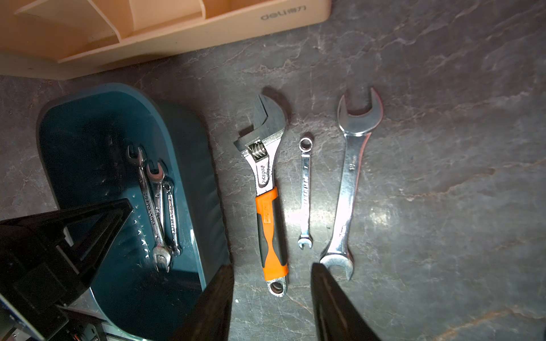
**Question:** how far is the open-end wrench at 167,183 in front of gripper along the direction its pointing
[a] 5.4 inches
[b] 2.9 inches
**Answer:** a

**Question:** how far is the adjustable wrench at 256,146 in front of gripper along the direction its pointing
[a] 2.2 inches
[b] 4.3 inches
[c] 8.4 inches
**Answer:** b

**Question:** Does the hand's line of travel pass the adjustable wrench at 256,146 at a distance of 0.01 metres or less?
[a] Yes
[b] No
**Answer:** b

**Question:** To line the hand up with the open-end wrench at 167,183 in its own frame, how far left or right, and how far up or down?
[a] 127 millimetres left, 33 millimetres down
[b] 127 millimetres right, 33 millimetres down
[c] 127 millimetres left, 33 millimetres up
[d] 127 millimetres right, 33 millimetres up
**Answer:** a

